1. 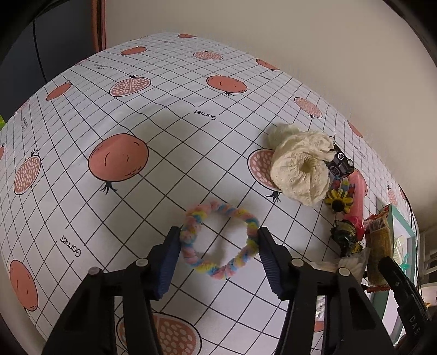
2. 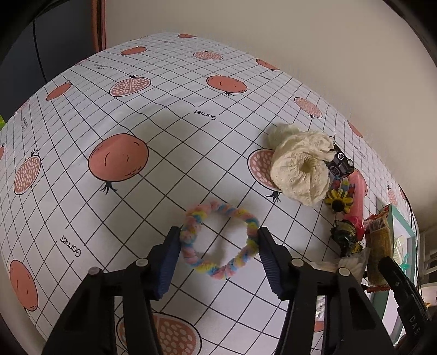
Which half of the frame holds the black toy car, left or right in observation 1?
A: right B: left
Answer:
A: right
